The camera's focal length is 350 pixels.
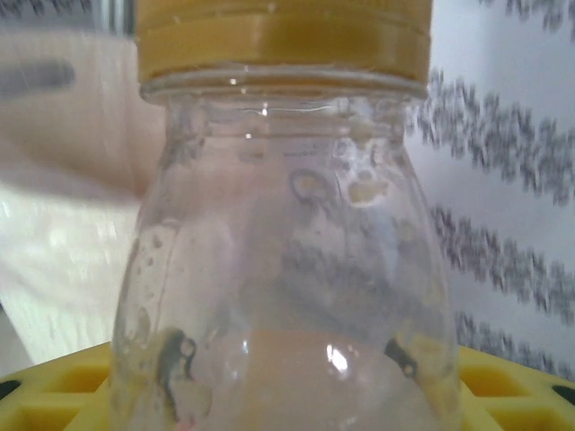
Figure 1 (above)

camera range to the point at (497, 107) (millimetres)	352
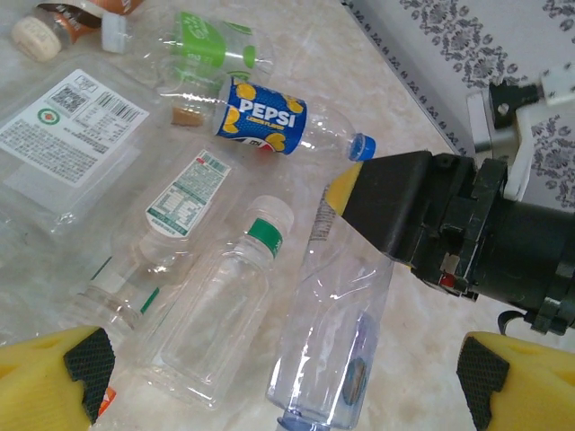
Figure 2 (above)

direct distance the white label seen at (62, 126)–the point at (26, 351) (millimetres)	209
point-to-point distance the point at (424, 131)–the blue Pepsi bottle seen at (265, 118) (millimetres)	313
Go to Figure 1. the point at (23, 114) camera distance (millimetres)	281
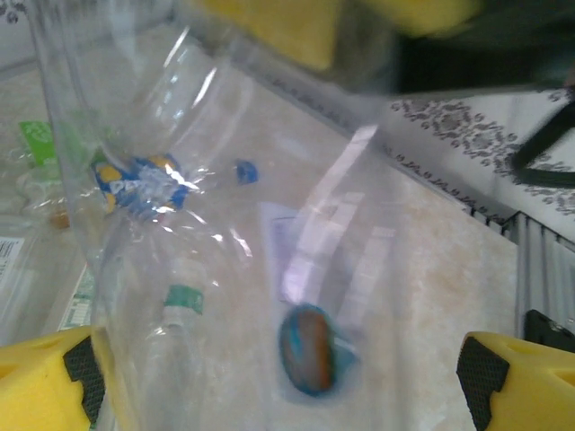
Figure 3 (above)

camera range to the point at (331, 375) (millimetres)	335
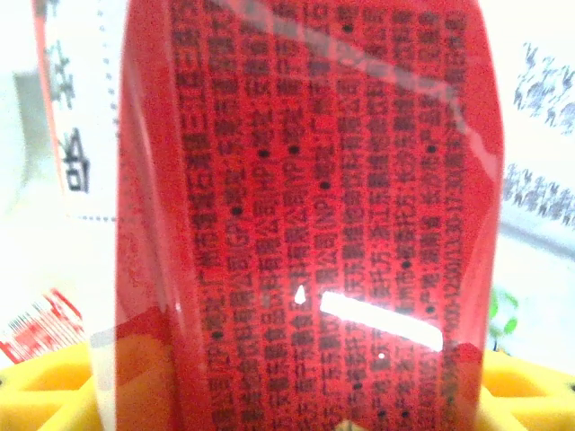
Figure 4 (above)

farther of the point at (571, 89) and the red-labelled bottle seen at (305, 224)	point at (571, 89)
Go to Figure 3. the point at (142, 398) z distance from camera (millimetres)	277
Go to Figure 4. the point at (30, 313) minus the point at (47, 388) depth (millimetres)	190
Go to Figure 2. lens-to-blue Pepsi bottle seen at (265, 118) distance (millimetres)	321
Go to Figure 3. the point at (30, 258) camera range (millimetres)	314
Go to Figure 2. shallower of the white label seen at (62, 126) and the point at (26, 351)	point at (26, 351)
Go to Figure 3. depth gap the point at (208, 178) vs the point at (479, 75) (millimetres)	355
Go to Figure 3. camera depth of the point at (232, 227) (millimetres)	402
